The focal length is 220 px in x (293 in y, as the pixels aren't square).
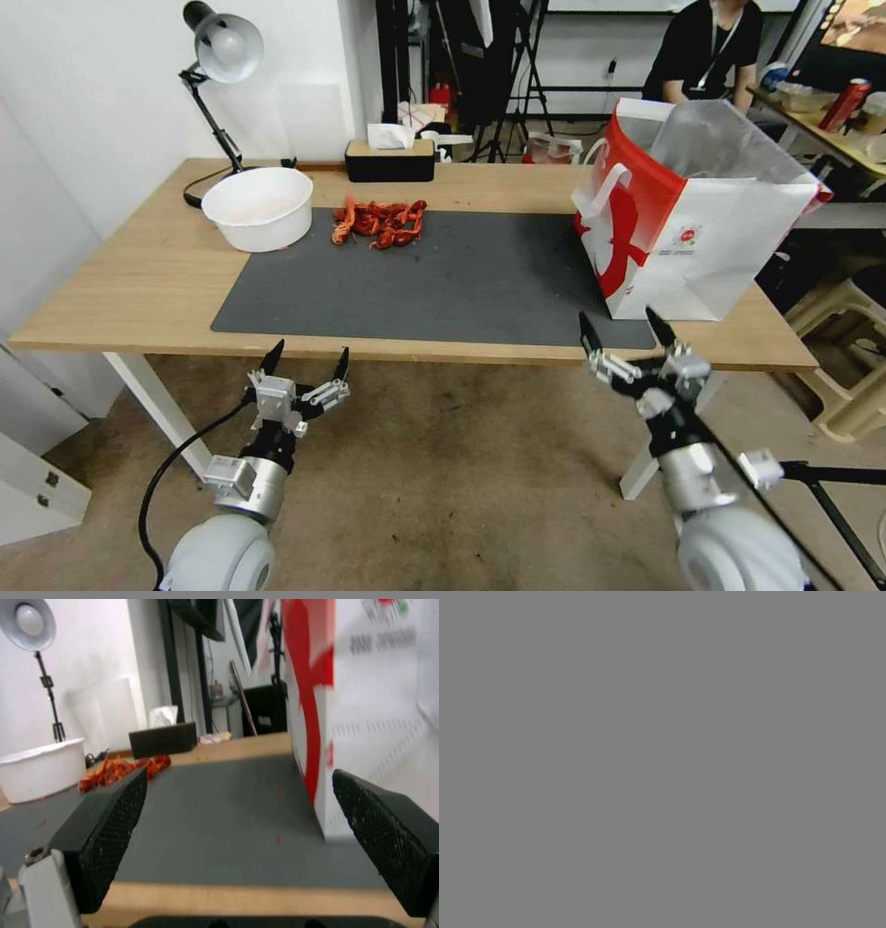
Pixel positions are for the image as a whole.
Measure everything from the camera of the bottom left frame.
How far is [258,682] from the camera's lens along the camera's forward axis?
2.740 m

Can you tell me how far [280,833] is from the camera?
289 mm

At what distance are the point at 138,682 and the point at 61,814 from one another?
0.528 metres

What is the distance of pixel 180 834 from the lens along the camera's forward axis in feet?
1.071

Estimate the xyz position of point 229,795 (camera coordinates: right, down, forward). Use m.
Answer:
(0.016, 0.043, 0.416)

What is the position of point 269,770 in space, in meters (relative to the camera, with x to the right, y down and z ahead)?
(0.111, 0.008, 0.499)

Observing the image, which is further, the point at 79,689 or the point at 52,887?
the point at 79,689

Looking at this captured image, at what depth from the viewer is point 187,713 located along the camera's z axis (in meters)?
1.238

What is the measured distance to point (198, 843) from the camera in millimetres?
301

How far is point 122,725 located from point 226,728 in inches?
45.93

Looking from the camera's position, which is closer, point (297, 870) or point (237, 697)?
point (297, 870)

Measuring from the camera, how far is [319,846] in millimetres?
253

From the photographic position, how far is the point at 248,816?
341 mm

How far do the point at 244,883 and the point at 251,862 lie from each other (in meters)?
0.028

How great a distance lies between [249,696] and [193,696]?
155.6 centimetres

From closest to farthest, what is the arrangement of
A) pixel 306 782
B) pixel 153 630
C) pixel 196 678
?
pixel 306 782 → pixel 153 630 → pixel 196 678

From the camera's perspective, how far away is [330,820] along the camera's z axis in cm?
25.1
